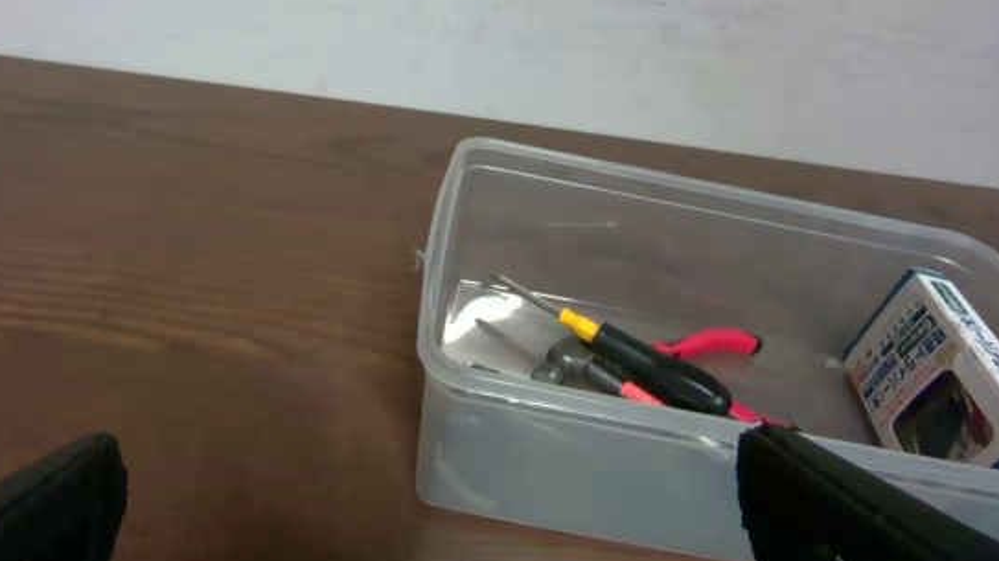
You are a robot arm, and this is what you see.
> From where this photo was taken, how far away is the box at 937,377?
Roughly 0.299 m
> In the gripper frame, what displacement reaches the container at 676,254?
Right by 0.142 m, down by 0.097 m, forward by 0.261 m
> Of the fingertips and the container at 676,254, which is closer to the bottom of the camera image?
The fingertips
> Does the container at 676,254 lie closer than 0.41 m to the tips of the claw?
Yes
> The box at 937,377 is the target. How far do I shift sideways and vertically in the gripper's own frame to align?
Right by 0.248 m, down by 0.120 m
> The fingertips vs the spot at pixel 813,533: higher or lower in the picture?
Higher
